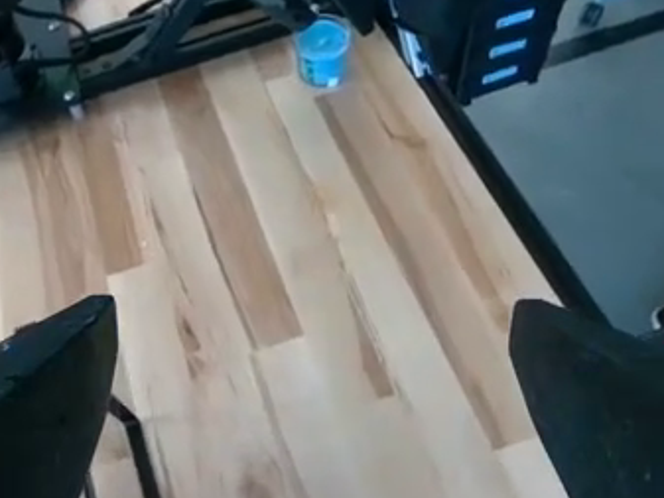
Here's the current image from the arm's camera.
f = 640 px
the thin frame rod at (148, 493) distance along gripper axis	240 millimetres
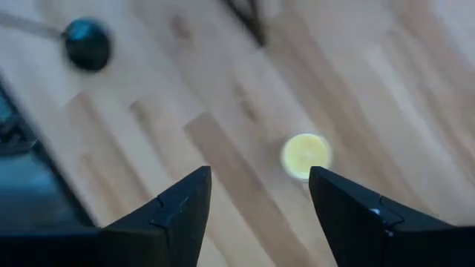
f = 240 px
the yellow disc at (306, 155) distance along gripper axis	124 millimetres
